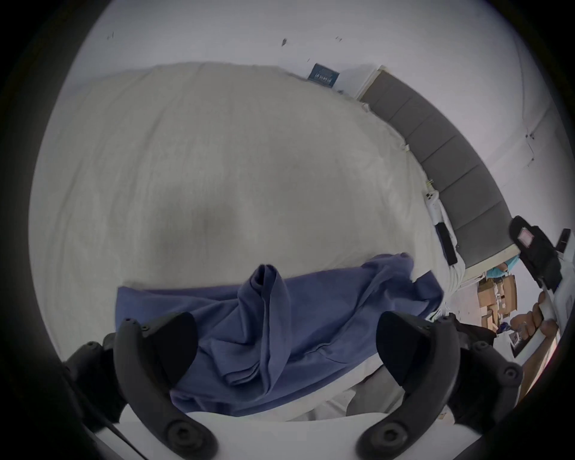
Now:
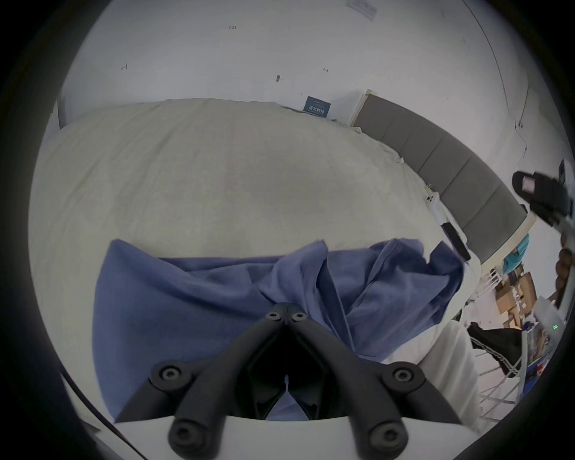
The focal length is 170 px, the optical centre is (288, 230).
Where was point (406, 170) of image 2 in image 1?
[410, 161]
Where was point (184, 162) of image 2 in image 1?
[176, 160]
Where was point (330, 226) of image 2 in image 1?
[329, 237]
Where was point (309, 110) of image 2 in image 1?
[315, 78]
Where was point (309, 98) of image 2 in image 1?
[316, 65]
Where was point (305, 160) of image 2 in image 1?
[310, 151]
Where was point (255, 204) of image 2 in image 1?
[257, 216]
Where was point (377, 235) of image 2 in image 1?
[373, 245]
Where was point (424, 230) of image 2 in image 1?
[417, 236]
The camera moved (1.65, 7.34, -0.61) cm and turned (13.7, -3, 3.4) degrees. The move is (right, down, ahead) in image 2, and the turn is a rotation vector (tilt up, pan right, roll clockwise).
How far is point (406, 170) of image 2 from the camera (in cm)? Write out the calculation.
In image 1: (410, 161)
Lens distortion: too large to triangulate
Depth ≈ 60.1 cm
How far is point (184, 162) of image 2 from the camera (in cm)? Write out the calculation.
In image 1: (176, 160)
Lens distortion: too large to triangulate
Depth ≈ 24.0 cm
